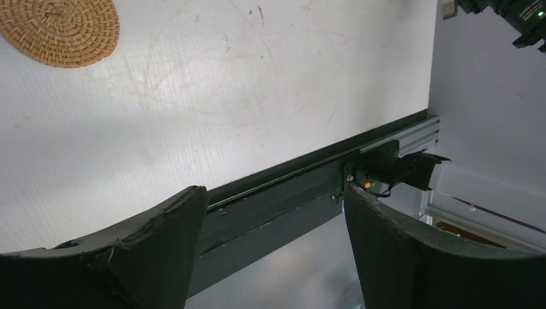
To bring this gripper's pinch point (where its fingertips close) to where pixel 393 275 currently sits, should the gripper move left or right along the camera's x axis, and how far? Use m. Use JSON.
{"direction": "right", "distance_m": 0.038}

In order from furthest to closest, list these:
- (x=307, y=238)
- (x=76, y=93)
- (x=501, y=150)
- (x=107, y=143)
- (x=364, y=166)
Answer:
(x=501, y=150) → (x=364, y=166) → (x=307, y=238) → (x=107, y=143) → (x=76, y=93)

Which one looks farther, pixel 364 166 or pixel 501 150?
pixel 501 150

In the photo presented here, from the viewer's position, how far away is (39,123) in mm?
279

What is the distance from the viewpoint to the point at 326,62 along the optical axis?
1.582 feet

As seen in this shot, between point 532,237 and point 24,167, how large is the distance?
974mm

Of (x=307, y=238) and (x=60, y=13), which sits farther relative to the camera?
(x=307, y=238)

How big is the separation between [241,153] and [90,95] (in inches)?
8.07

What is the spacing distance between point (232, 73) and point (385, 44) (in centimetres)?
34.7

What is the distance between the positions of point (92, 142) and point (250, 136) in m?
0.205

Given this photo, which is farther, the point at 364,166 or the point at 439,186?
the point at 364,166

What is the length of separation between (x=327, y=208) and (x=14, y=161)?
0.489m

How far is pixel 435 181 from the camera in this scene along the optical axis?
47.7 cm

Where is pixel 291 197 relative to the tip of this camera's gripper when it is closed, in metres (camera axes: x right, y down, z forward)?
(0.029, 0.055, 0.365)

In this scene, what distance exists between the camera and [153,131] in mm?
345

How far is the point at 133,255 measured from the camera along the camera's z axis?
0.252ft

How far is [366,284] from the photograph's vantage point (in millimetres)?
113

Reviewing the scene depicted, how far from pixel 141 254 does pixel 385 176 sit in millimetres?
572

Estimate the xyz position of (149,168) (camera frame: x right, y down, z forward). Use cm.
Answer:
(-16.2, 1.3, 35.3)

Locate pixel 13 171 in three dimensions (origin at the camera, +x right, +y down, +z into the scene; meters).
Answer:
(-0.264, 0.014, 0.276)

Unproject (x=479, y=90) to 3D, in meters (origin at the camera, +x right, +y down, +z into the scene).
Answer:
(0.501, -0.167, 0.684)

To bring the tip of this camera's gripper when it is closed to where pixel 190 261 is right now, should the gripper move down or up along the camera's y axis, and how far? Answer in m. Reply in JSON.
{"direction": "down", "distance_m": 0.029}

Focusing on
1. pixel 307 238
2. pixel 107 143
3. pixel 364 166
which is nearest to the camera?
pixel 107 143

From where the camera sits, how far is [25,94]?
10.56 inches

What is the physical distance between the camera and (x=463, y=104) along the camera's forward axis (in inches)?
28.48

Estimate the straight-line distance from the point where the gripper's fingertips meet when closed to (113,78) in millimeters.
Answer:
262

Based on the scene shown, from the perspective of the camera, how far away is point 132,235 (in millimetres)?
82
